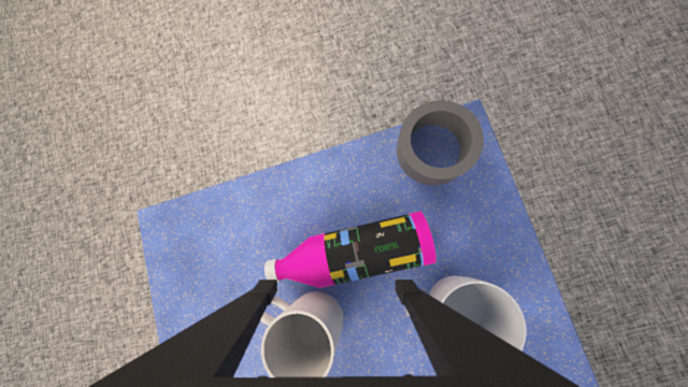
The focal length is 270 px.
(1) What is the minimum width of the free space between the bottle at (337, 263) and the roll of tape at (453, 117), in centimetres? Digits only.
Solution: 4.3
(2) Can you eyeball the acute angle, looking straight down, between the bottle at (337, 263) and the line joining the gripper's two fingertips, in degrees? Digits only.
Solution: 13
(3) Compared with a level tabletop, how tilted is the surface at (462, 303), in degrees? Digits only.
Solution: 0
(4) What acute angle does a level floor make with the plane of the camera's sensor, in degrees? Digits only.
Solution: 10
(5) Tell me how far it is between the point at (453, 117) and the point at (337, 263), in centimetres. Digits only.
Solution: 24.2
